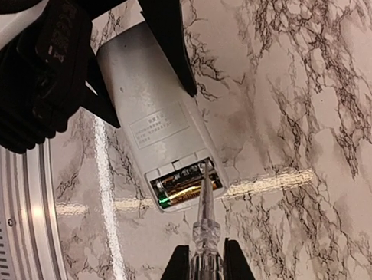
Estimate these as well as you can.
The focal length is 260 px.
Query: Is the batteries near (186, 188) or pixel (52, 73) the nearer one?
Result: pixel (52, 73)
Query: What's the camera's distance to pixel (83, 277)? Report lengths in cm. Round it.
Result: 29
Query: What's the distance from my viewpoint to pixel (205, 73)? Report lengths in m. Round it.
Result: 0.32
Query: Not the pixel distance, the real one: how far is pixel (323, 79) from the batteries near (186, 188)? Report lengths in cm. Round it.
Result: 26
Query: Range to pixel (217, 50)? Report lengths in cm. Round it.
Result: 33
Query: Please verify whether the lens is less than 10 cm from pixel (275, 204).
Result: No.
